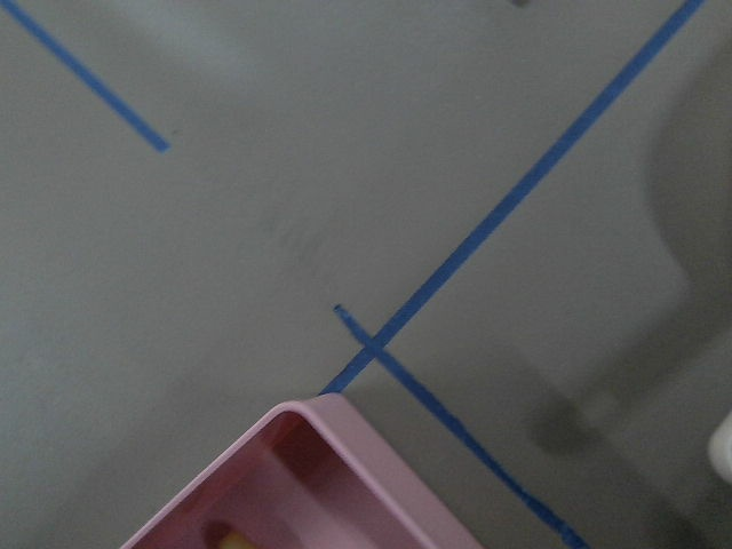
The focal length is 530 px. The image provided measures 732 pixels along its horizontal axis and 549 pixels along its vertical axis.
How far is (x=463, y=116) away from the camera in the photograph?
0.353 m

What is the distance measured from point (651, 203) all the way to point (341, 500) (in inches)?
10.83

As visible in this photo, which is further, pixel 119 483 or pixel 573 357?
pixel 119 483

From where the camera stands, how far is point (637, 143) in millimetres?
337

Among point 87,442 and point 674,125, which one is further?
point 87,442

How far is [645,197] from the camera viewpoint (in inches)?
13.16

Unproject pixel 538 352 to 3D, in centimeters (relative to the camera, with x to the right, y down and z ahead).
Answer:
(10.9, 4.8, 33.9)

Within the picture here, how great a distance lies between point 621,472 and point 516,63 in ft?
0.884

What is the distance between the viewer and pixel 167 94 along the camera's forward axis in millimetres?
383

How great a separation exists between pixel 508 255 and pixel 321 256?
0.405 ft

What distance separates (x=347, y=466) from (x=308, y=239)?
0.153 metres

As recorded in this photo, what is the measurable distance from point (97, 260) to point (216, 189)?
0.103 meters

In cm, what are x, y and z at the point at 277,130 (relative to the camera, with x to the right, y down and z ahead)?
(-6.2, -10.2, 37.0)

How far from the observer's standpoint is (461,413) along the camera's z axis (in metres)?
0.344

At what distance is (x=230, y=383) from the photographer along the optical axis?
0.367 meters

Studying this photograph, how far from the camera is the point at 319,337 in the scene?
1.179ft

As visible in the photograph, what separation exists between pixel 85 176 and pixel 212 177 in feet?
0.323

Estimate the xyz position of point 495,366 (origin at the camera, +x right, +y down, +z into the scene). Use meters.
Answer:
(0.083, 0.057, 0.342)

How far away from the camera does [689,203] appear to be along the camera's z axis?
33.0cm

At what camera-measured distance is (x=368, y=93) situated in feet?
1.189
